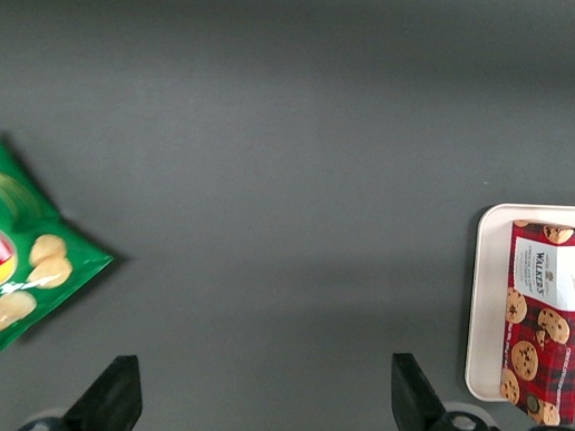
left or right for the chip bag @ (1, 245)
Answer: left
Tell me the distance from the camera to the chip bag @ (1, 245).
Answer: about 44.3 cm
